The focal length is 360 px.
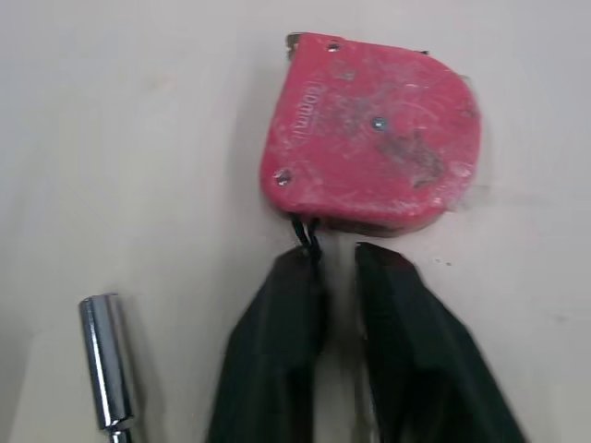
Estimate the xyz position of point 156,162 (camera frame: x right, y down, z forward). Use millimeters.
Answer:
(-44, -18, 113)

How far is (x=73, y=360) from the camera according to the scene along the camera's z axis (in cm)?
9.1

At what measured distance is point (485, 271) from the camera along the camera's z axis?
0.10m

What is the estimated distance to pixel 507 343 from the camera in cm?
8.9

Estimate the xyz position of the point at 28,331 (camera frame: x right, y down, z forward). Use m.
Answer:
(-0.071, 0.029, 0.094)

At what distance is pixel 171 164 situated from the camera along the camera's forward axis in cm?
11.2

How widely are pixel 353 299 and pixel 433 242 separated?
0.03m

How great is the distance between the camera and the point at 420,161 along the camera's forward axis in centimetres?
9.4

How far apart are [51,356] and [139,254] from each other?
33 millimetres

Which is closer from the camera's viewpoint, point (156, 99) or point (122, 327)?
point (122, 327)

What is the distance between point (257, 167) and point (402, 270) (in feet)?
0.17

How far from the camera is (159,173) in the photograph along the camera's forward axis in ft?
0.36

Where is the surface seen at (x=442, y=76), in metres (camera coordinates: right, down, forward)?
(0.041, -0.041, 0.102)

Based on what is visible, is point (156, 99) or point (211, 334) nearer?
point (211, 334)

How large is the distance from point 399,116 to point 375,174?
0.063ft

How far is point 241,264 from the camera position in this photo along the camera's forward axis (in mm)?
99

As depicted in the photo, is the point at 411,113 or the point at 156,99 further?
the point at 156,99

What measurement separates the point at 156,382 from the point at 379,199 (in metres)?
0.07

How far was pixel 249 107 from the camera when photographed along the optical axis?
0.389ft

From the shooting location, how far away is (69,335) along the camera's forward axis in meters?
0.09
